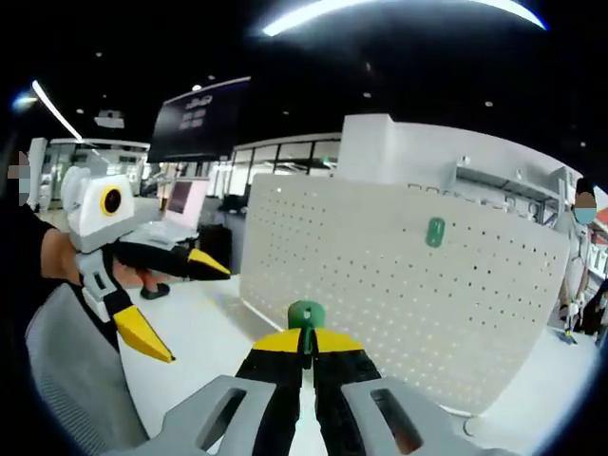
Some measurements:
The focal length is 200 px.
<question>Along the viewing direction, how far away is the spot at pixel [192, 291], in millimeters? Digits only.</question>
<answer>533</answer>
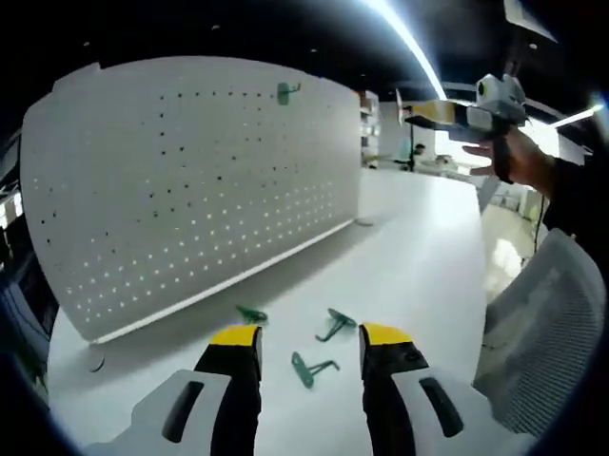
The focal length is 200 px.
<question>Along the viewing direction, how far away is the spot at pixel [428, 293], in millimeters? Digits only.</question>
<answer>277</answer>
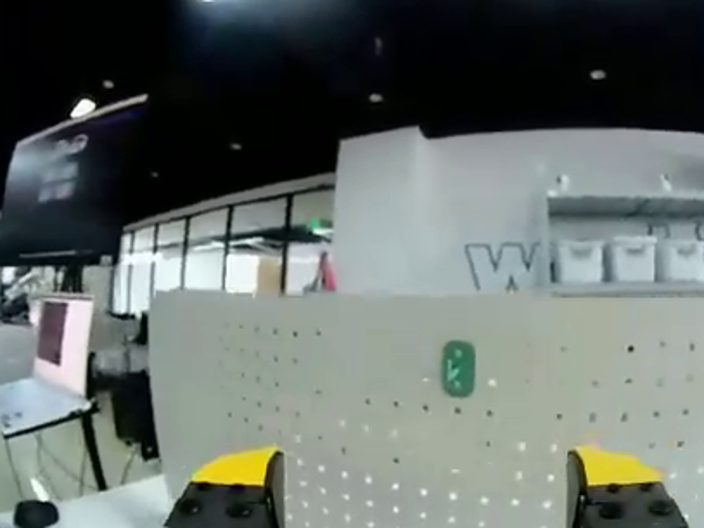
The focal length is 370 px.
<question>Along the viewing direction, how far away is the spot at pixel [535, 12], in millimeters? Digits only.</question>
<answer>1640</answer>
